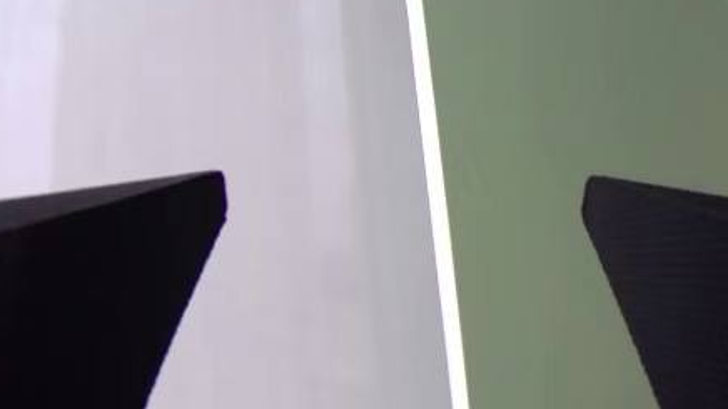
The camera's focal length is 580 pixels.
depth from camera for the bright strip at pixel column 426, row 95
In cm, please. A rough figure will do.
It's roughly 71 cm from the lens.
Range to the spot at column 683, row 47 (cm)? A rough figure will do.
Close to 103 cm.
Is the camera closer to the spot at column 149, row 62 than to the spot at column 341, row 211?
yes
Seen from the camera, which is farther off, the spot at column 353, row 339 or the spot at column 84, row 201?
It's the spot at column 353, row 339.
Work out whether the spot at column 251, row 396 or the spot at column 523, row 219 is the more distant one.
Farther: the spot at column 523, row 219
Distance of the spot at column 523, row 219 relative to the spot at column 149, row 62 (cm)? A rough figure will do.
Roughly 51 cm.
